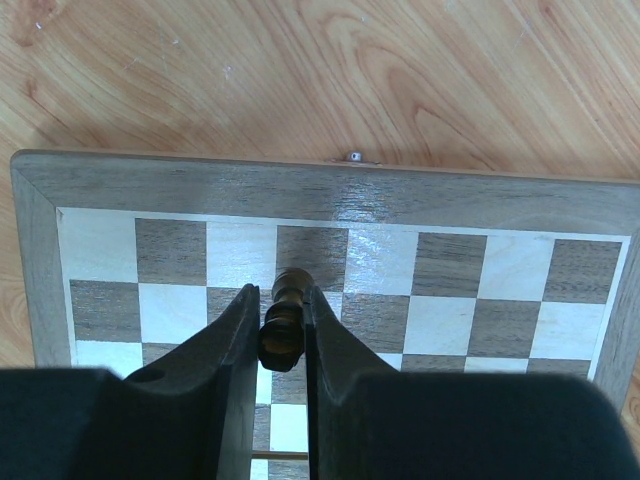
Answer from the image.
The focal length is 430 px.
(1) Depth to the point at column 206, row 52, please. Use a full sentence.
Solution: The depth of the point at column 206, row 52 is 7.3 in.
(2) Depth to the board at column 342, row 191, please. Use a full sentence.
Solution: The depth of the board at column 342, row 191 is 7.2 in.
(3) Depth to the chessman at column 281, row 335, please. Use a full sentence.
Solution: The depth of the chessman at column 281, row 335 is 5.1 in.
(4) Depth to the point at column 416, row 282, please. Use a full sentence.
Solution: The depth of the point at column 416, row 282 is 7.7 in.
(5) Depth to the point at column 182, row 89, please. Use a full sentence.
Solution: The depth of the point at column 182, row 89 is 7.5 in.
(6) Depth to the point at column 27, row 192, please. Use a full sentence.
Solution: The depth of the point at column 27, row 192 is 6.9 in.
